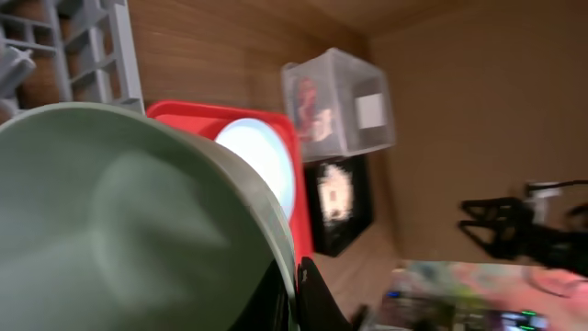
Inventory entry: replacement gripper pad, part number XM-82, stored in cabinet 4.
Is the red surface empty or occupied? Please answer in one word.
Occupied
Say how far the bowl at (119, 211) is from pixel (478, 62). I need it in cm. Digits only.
94.7
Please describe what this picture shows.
The picture shows a close, tilted view of a tabletop scene with a large rounded item in front, a red surface holding a pale round dish, a white rack and a clear box, with a blurred room beyond.
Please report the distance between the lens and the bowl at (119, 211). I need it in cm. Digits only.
14.0
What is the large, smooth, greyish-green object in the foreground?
A bowl
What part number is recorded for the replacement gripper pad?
The recorded part number is XM-82.
